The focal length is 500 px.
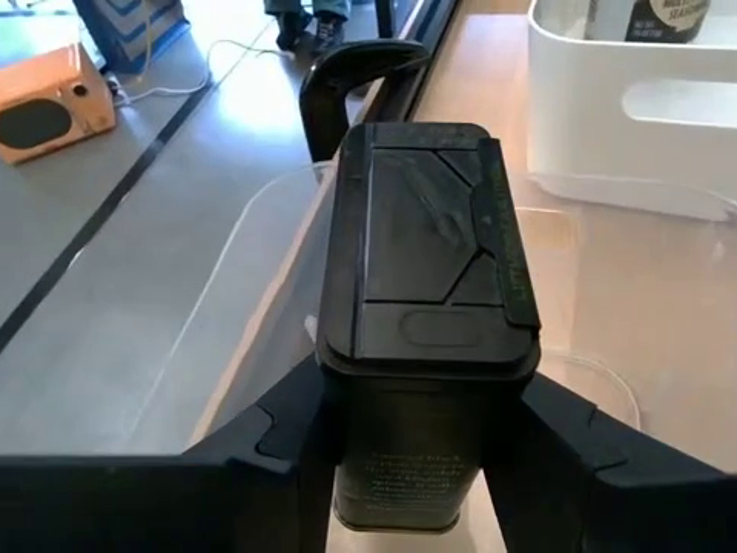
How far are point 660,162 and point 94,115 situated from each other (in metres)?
2.30

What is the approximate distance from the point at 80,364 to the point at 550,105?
1447 mm

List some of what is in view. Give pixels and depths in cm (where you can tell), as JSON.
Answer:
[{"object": "clear tray", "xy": [650, 292]}, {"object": "dark boxy jar", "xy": [427, 245], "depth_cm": 7.8}]

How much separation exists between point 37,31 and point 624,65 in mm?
3677

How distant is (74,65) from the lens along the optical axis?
1971 mm

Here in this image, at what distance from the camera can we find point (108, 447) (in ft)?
3.80

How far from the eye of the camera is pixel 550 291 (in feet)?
0.70

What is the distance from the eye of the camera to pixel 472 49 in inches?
13.14

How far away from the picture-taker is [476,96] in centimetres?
30.3

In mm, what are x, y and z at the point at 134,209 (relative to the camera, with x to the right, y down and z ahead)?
(-826, -235, 1713)

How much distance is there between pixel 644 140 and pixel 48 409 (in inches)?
57.78

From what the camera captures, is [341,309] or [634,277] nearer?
[341,309]

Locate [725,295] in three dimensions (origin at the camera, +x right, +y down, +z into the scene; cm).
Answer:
(14.0, 0.8, 20.0)

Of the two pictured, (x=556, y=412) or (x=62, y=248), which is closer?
(x=556, y=412)

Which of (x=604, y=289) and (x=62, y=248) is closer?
(x=604, y=289)

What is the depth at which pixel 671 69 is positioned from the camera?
181mm

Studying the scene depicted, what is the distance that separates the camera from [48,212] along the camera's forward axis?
1781 millimetres

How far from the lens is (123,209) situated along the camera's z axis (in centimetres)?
172.1
